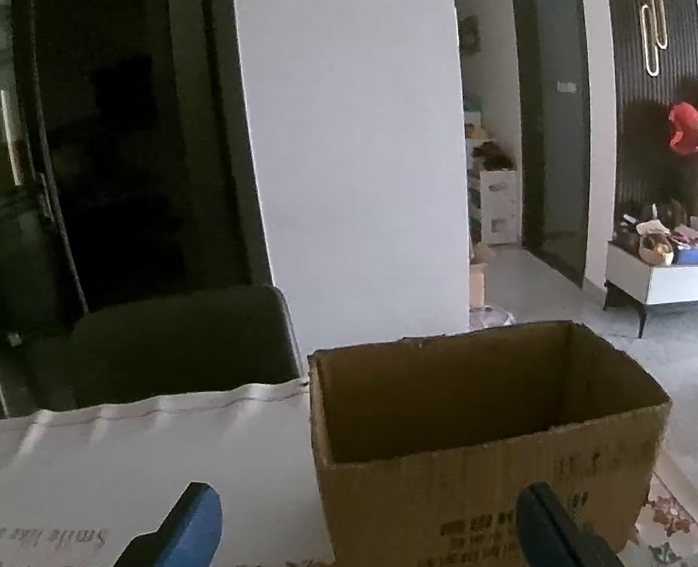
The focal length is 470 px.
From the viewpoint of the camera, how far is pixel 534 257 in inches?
126.47

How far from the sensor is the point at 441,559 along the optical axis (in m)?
0.26

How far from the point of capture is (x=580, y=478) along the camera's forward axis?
24.2cm

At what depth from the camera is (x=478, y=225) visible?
3506 millimetres

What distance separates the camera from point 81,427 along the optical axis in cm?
54.8

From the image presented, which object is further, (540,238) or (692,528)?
(540,238)

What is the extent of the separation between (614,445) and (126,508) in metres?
0.45

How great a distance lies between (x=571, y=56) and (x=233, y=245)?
2413mm

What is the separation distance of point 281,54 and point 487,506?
1.20 m

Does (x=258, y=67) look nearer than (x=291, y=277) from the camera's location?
Yes

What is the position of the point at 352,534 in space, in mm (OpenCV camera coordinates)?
(1, 145, 242)

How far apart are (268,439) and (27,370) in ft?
5.02

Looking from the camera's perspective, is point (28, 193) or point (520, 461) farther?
point (28, 193)

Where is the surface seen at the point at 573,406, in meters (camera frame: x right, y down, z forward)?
(0.204, 0.106, 0.374)

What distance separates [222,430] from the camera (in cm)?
51.6

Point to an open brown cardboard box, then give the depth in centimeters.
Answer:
[487,458], 23.0 centimeters

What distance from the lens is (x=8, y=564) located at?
320 mm

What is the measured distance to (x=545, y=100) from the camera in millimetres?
2913
